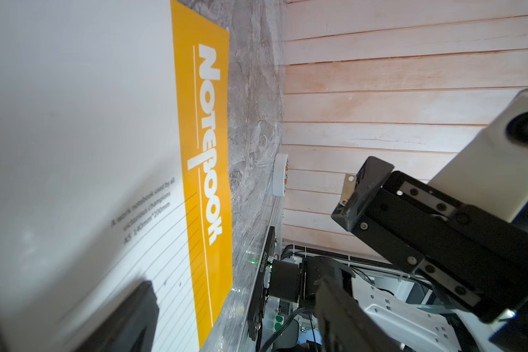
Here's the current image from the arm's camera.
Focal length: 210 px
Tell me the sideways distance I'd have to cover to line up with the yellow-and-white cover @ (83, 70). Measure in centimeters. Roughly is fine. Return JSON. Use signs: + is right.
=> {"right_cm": -5}
